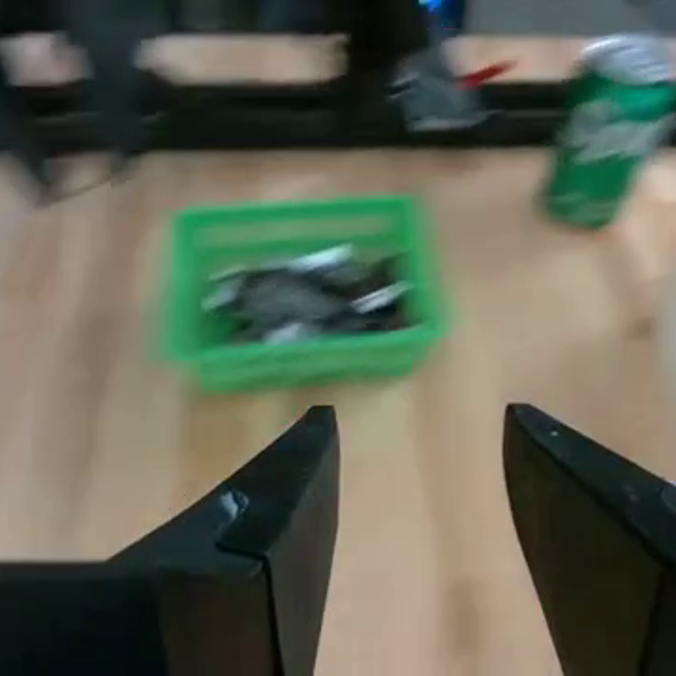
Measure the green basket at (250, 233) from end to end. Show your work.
Physical span ≈ 15.1 cm
Edge pixels: (167, 301), (438, 284)
Span in pixels = √((438 − 167)² + (301 − 284)²) = 272 px
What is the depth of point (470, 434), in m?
0.347
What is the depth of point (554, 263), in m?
0.431
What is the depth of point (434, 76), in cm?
48.3
